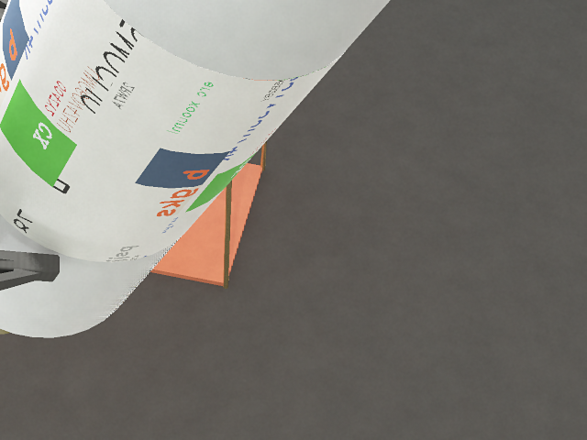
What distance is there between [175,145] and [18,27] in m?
0.054

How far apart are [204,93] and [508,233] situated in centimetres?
162.0

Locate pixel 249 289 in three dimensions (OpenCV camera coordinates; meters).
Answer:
(-0.074, 0.118, 1.673)

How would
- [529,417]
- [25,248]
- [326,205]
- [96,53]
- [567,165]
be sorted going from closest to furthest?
[96,53] < [25,248] < [529,417] < [326,205] < [567,165]

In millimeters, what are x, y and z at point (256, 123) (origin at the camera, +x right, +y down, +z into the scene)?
(-10, -26, 266)

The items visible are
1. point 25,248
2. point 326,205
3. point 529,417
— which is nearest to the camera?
point 25,248

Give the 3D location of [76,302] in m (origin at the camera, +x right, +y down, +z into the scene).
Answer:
(-0.080, 0.031, 0.361)

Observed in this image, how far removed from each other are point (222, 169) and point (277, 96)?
1.64 inches

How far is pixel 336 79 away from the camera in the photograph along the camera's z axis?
209.0 centimetres

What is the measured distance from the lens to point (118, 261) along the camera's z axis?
13.09 inches

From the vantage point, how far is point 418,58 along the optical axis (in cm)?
216.2

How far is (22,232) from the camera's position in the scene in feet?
1.051

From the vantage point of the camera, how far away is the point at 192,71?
237 mm

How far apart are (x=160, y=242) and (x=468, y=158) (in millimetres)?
1666

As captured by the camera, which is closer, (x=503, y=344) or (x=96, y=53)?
(x=96, y=53)

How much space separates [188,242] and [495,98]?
0.771 metres

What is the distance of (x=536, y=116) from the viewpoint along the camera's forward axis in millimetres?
2049

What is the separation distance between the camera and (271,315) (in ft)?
5.368

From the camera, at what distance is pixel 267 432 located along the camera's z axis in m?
1.482

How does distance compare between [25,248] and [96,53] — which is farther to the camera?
[25,248]

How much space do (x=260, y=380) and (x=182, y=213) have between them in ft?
4.136

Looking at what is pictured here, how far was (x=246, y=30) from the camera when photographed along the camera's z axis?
223 millimetres
